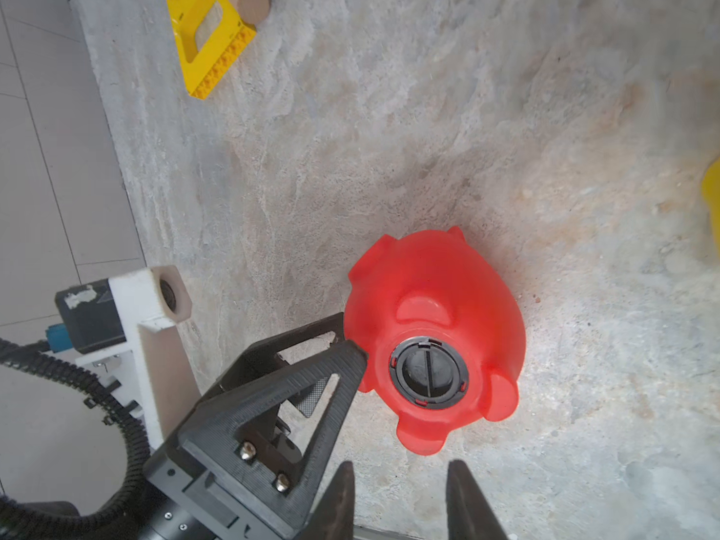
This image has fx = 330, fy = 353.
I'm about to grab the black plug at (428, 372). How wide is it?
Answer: 0.043 metres
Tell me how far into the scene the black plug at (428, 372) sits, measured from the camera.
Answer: 0.180 metres
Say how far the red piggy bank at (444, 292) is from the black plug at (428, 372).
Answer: 0.045 metres
